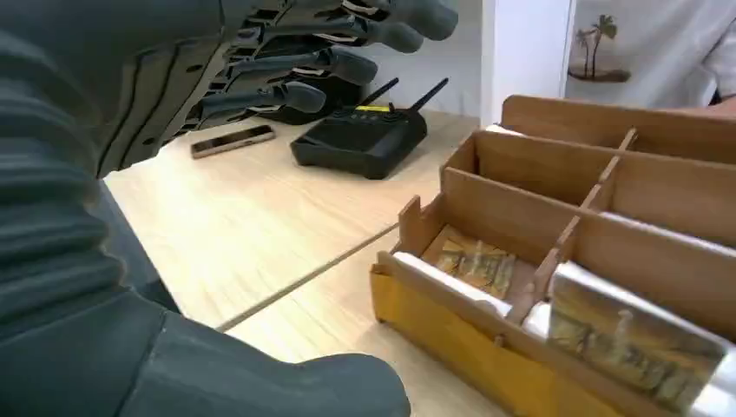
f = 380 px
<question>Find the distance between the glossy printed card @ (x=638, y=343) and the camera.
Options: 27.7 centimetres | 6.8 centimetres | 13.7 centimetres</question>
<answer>13.7 centimetres</answer>
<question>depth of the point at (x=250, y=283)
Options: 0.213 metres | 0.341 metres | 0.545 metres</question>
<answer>0.341 metres</answer>
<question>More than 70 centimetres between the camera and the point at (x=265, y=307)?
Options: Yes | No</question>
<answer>No</answer>
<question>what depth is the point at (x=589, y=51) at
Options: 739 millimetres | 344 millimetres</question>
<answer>739 millimetres</answer>
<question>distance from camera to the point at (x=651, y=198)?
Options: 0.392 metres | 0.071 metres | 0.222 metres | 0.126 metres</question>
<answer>0.222 metres</answer>
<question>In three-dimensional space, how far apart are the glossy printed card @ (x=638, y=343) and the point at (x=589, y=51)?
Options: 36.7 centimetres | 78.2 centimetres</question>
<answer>78.2 centimetres</answer>
